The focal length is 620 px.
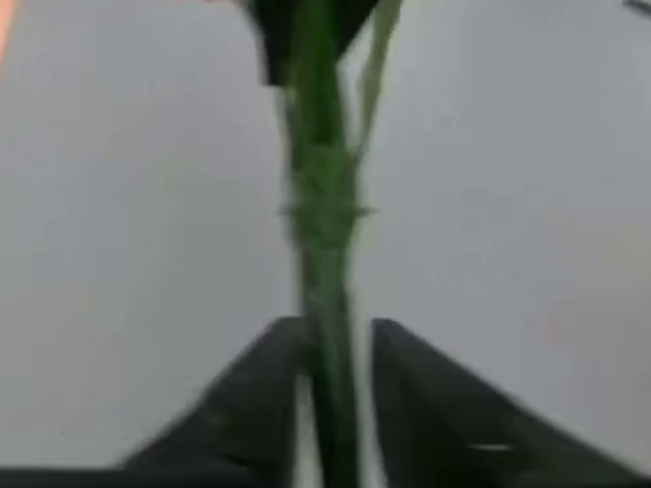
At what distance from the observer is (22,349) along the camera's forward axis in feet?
0.72

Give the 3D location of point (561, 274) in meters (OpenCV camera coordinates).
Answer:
(0.095, 0.012, 0.258)

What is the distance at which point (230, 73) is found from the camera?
0.935 ft

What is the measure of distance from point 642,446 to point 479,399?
189 millimetres

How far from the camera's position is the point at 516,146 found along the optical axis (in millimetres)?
284

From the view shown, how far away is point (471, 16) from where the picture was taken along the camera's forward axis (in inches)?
12.37

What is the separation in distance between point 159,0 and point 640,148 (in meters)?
0.24

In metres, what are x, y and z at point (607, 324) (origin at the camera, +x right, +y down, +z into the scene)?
(0.110, 0.031, 0.250)

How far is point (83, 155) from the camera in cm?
25.8

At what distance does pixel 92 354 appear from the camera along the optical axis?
22.2 centimetres

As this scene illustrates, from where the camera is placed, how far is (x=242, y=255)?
24.6 cm

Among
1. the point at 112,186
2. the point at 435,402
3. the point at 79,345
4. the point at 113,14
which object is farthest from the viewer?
the point at 113,14

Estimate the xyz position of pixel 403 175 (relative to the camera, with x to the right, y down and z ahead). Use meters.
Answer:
(0.033, -0.030, 0.270)

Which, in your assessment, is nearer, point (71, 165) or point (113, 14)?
point (71, 165)

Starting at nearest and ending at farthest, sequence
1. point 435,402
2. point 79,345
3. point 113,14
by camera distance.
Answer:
point 435,402 → point 79,345 → point 113,14

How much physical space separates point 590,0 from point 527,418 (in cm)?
31.6

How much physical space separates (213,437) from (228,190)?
0.20 metres

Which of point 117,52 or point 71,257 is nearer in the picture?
point 71,257

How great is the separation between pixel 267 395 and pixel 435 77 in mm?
249

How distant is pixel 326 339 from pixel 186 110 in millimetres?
193

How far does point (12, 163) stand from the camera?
0.25m

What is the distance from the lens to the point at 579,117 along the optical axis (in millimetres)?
294
